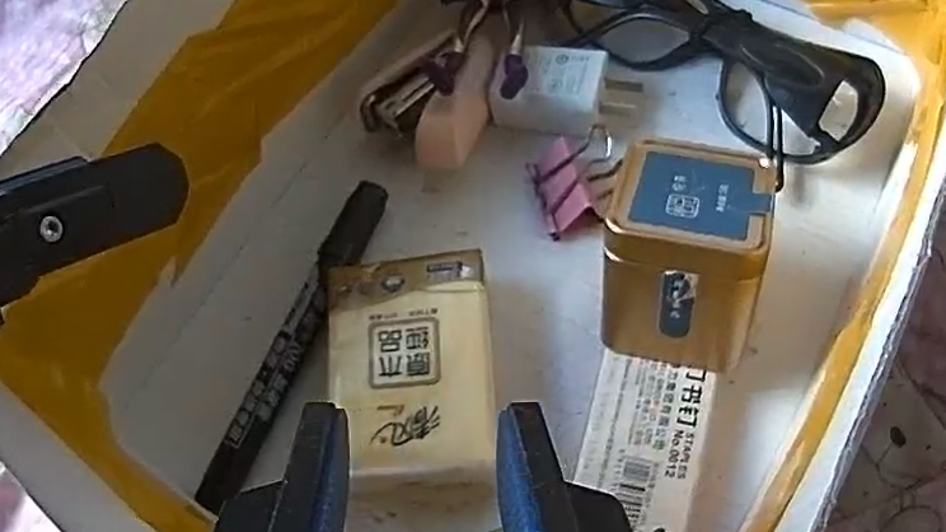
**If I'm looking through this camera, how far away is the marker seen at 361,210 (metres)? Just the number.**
0.298

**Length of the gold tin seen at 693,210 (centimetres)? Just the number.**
6.8

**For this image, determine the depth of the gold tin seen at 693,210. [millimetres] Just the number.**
212

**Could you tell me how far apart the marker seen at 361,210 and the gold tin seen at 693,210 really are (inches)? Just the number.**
5.2

